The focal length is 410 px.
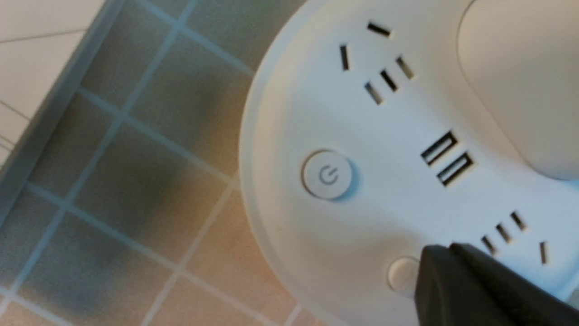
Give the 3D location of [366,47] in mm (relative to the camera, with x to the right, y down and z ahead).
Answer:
(21, -37, 125)

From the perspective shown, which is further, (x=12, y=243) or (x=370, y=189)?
(x=12, y=243)

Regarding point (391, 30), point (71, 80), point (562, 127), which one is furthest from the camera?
point (71, 80)

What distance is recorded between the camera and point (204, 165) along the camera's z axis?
0.501 ft

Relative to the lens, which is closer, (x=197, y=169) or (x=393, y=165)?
(x=393, y=165)

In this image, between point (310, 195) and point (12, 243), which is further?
point (12, 243)

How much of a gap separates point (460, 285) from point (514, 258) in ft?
0.182

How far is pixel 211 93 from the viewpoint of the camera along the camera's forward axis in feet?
0.495

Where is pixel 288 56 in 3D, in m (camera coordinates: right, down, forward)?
(-0.003, -0.035, 0.125)

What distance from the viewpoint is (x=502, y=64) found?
111mm

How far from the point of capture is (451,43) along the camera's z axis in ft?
0.418

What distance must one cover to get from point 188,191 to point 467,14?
111 millimetres

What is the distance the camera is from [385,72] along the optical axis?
0.126m

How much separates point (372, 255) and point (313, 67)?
0.061 m

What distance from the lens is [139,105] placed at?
0.149m

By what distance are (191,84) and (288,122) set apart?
0.047m

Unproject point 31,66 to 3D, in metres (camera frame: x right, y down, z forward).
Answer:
(-0.071, -0.028, 0.110)

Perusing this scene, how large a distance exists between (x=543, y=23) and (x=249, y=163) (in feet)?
0.277

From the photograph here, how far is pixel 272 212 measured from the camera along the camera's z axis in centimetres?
12.8

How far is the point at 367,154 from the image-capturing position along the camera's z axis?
5.00 inches

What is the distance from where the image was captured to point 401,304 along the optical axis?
13.2cm

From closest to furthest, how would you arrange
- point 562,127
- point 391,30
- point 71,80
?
point 562,127
point 391,30
point 71,80

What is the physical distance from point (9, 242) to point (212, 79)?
0.307 ft
